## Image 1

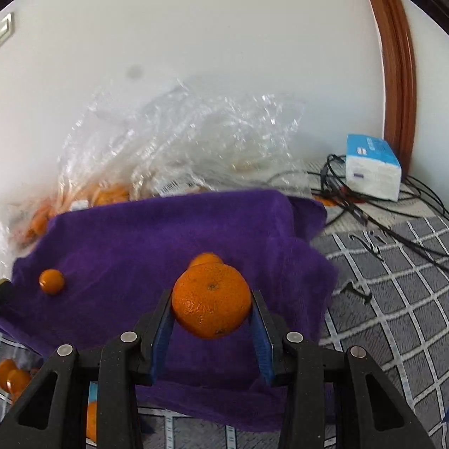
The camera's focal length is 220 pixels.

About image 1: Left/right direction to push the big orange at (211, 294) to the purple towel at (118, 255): left.
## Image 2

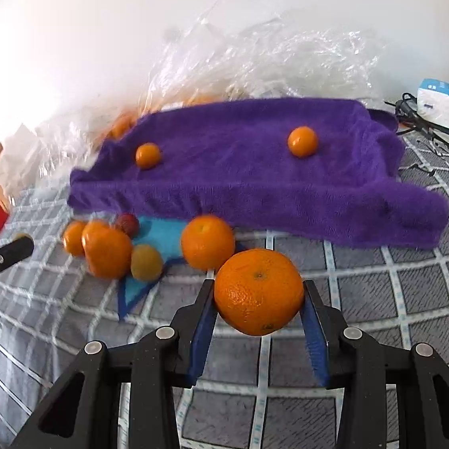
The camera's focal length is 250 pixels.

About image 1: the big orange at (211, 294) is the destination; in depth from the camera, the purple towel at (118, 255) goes closer
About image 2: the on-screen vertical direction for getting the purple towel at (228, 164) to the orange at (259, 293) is down
